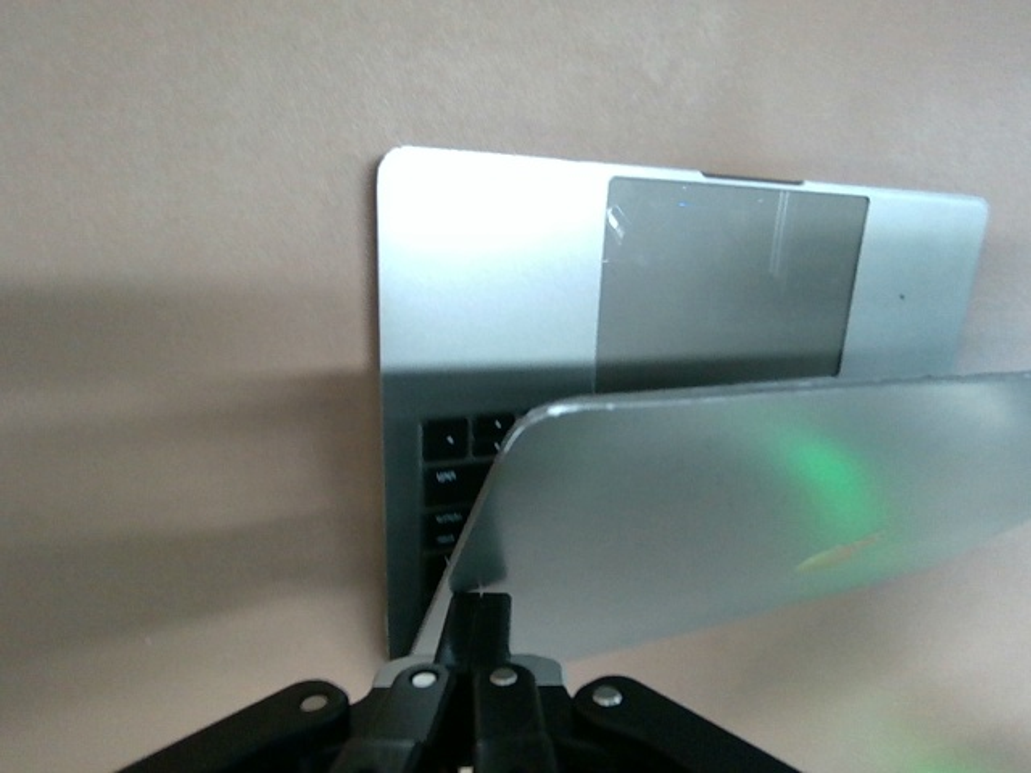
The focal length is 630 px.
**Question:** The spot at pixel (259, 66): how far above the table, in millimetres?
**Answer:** 0

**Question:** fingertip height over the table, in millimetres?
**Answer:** 85

